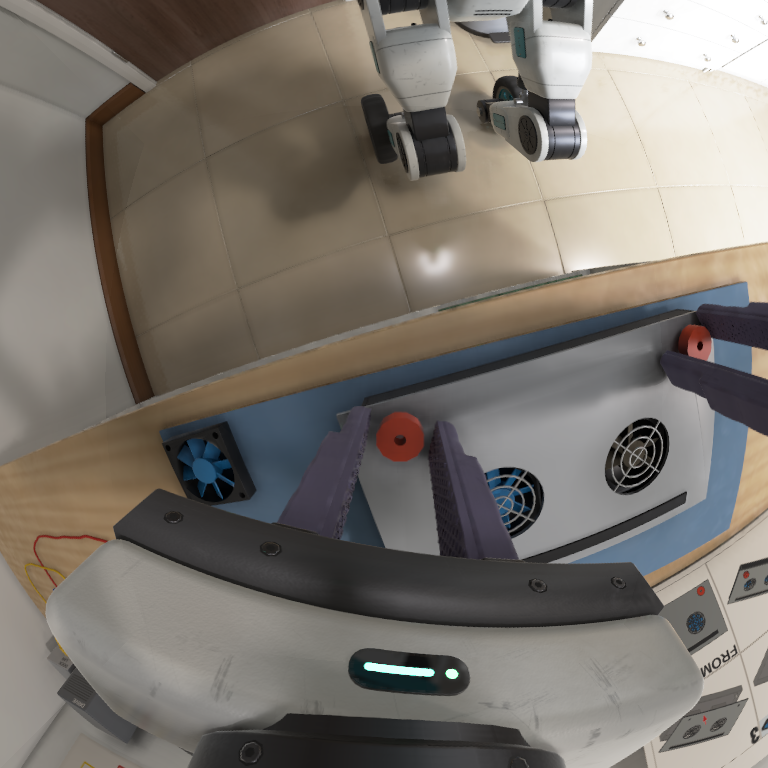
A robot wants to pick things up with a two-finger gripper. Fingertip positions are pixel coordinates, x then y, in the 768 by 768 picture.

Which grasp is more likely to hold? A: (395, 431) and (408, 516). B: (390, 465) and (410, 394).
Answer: B

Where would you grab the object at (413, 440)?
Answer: [[360, 429], [440, 432]]

